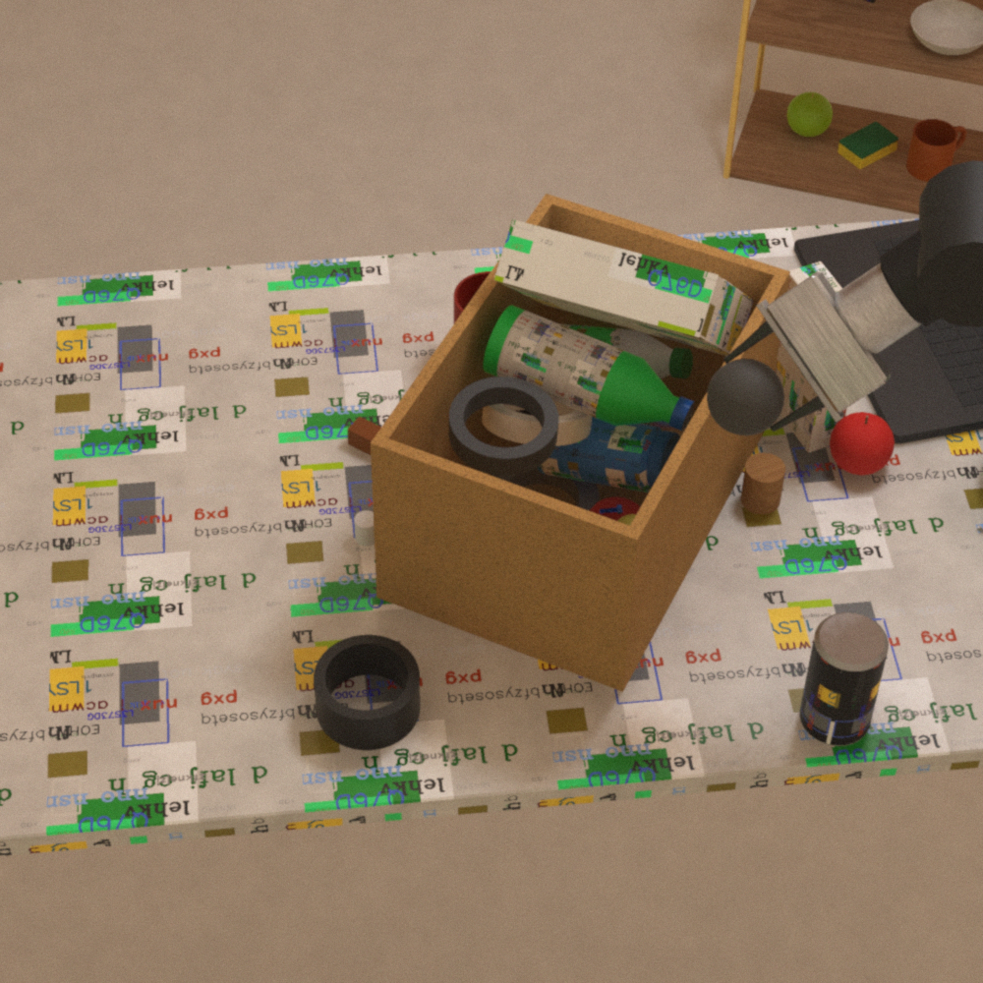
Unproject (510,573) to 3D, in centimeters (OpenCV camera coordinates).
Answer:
(1.8, 7.5, 203.4)

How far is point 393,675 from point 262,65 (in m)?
2.228

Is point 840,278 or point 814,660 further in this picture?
point 840,278

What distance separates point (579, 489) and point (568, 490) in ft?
0.085

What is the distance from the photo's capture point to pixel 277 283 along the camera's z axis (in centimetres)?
245.1

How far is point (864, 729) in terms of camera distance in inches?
80.27

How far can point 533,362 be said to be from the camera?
2.102 m

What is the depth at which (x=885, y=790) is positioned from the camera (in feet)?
9.927

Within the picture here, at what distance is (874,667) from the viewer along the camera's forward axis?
1.962 metres

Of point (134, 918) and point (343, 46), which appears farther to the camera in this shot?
point (343, 46)

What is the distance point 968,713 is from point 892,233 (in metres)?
0.656

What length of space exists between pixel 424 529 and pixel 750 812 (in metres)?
1.113

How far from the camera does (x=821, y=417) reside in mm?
2255

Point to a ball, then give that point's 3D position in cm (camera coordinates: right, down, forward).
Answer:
(745, 397), at (21.6, -8.0, 188.5)

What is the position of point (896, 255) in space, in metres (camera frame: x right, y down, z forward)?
(0.334, -0.195, 1.832)

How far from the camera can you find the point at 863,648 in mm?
1968

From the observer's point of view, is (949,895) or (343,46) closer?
(949,895)

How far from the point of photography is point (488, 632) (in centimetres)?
211.5
